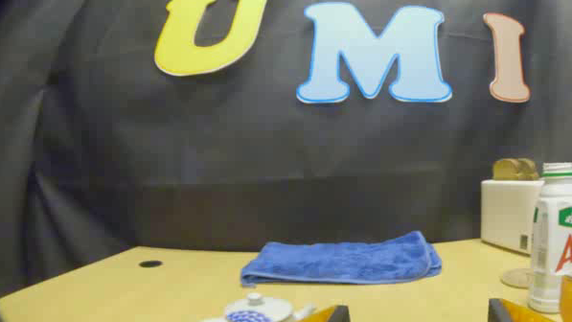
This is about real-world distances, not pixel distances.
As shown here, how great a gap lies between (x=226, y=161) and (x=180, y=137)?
0.491 feet

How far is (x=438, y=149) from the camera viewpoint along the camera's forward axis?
0.664m

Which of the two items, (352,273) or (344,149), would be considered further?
(344,149)

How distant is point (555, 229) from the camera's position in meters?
0.210

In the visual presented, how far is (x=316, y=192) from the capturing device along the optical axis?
69.9 centimetres

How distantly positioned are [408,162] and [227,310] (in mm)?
569

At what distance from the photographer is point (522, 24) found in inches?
25.59

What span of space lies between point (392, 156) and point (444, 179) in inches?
5.73

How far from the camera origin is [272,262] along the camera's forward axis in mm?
557

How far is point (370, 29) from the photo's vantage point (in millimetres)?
707

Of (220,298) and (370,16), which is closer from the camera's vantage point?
(220,298)

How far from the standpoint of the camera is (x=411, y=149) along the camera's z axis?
2.206 ft

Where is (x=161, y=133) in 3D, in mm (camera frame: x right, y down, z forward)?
(-339, -80, 763)

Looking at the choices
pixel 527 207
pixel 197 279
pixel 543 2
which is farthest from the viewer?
pixel 543 2

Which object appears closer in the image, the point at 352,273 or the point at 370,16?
the point at 352,273

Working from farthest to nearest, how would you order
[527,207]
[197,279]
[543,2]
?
1. [543,2]
2. [197,279]
3. [527,207]

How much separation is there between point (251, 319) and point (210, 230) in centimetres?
54.7

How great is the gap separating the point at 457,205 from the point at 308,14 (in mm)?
689

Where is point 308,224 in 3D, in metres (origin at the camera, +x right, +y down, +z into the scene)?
(0.047, 0.167, 0.702)

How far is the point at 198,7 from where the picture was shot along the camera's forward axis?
784 mm

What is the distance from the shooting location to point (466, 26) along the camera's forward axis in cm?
67.4

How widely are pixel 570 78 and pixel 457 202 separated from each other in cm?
58.1

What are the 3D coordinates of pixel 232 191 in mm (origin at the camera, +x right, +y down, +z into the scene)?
(-133, 78, 732)
